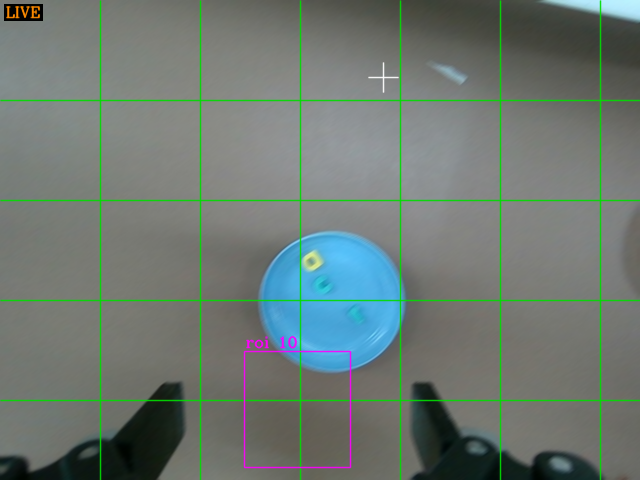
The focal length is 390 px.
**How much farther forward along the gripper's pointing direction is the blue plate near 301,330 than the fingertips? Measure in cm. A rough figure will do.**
39 centimeters

